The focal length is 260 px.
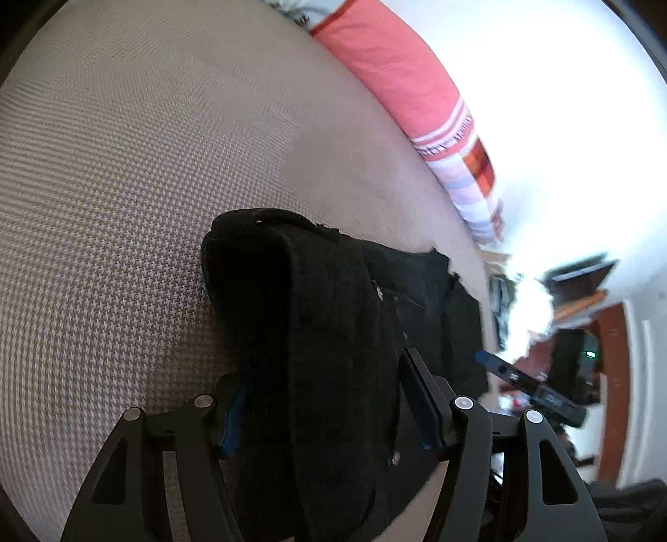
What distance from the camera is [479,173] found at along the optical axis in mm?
536

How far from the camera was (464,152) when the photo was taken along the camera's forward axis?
481 millimetres

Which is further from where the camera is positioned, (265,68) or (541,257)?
(541,257)

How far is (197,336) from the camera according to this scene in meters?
0.106

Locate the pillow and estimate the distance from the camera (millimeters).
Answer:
[408, 95], 388 millimeters

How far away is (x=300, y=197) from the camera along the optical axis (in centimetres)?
18.2

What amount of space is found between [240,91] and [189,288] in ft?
0.510

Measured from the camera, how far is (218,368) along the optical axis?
4.32 inches

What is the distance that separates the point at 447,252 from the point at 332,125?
0.325 metres

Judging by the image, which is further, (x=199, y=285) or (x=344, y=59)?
(x=344, y=59)

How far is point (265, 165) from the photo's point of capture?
163 millimetres

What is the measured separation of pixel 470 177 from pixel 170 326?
25.66 inches

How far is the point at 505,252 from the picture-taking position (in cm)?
107.5

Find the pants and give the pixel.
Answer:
(316, 356)

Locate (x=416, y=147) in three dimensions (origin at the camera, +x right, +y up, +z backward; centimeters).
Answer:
(18.0, 27.0, -50.0)

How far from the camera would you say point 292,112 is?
0.199 metres

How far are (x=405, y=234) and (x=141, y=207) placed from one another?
0.920 ft

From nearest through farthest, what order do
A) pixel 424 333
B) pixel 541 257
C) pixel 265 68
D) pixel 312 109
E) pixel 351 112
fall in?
1. pixel 265 68
2. pixel 312 109
3. pixel 424 333
4. pixel 351 112
5. pixel 541 257

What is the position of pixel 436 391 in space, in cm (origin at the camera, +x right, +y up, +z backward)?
(3.7, -4.2, -8.0)
